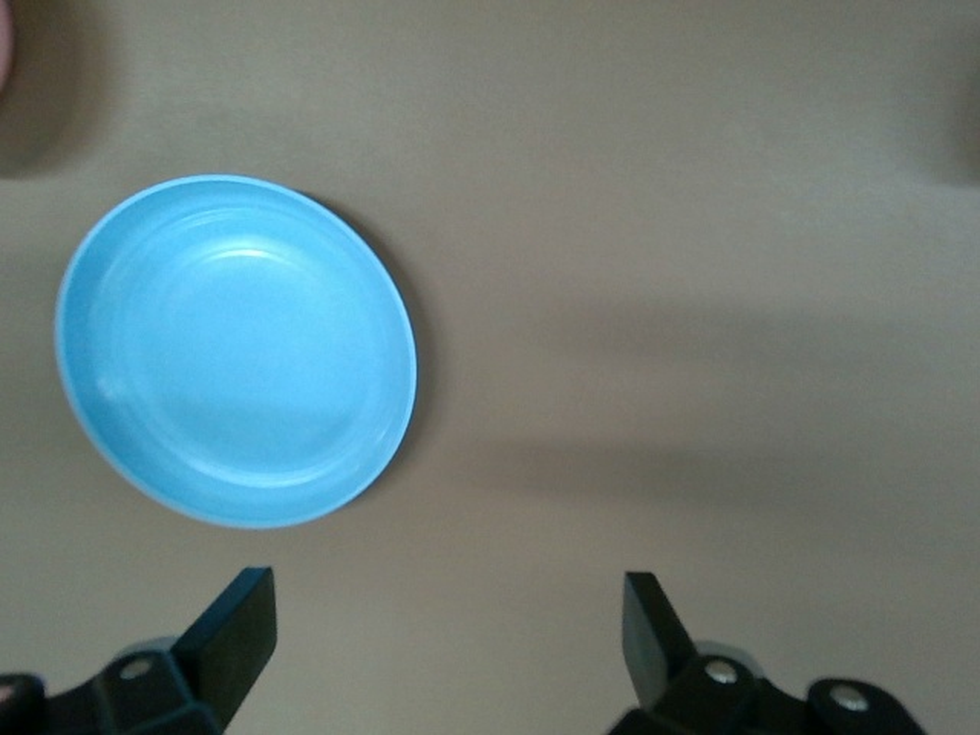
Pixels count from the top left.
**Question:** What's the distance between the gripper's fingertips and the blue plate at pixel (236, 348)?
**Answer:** About 9.2 inches.

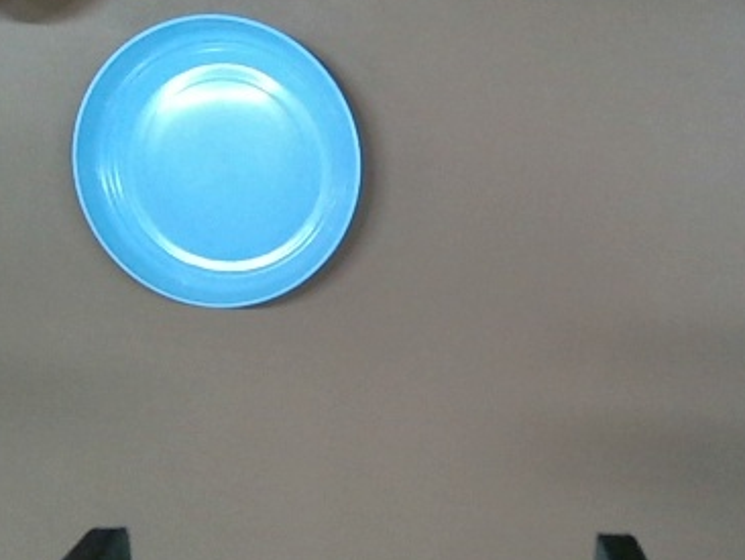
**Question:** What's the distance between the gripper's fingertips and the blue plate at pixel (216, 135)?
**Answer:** About 17.0 inches.

